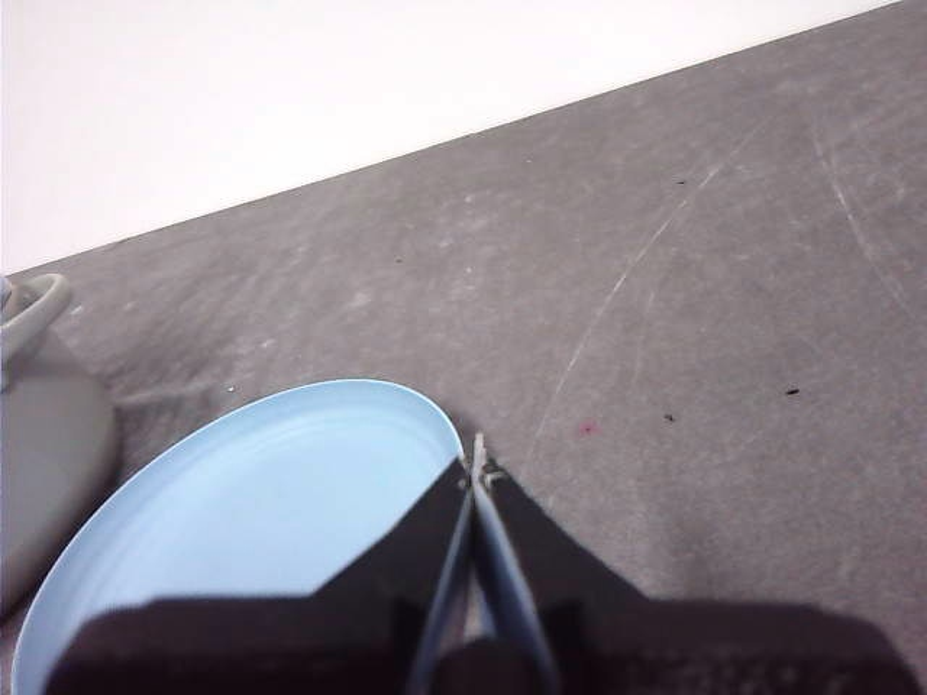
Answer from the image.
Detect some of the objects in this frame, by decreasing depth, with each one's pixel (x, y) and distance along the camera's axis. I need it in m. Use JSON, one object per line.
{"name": "gray pot", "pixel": [60, 449], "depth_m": 0.330}
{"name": "light blue plate", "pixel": [280, 493], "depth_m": 0.323}

